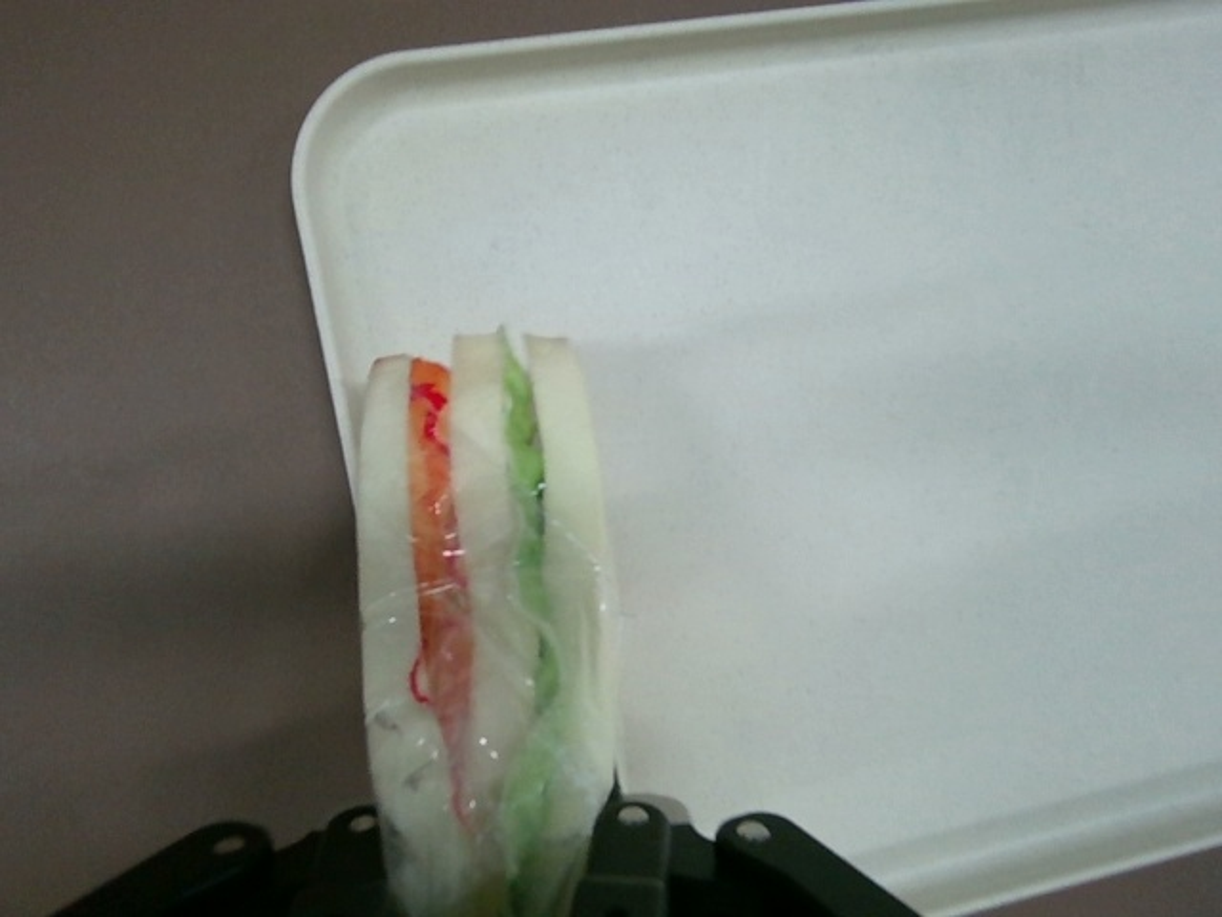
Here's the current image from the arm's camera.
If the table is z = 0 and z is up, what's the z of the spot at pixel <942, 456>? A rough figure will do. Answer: About 0 mm
